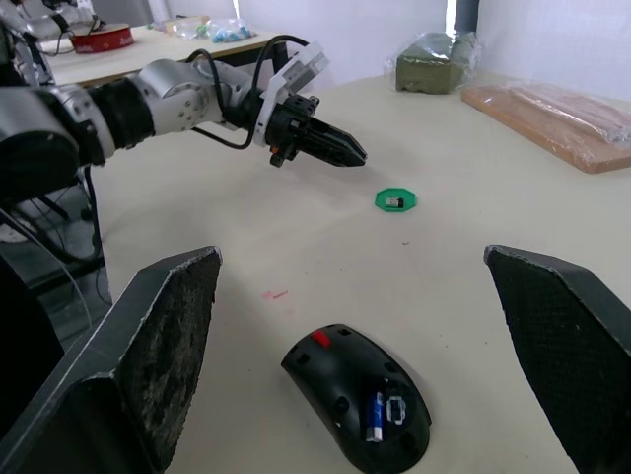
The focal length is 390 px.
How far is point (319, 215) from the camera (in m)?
0.433
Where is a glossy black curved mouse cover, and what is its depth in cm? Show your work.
Position in the image: (338, 367)
Endpoints: (326, 424), (402, 370)
Size in the image = √((402 − 326)² + (424 − 370)²) = 93 px
True size ≈ 5.7 cm
Depth = focal length × true size / size in the image = 390 × 5.7 / 93 = 23.9 cm
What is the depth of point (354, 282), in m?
0.343
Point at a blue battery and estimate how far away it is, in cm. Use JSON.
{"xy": [376, 404], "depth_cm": 22.5}
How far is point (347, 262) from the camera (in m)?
0.366
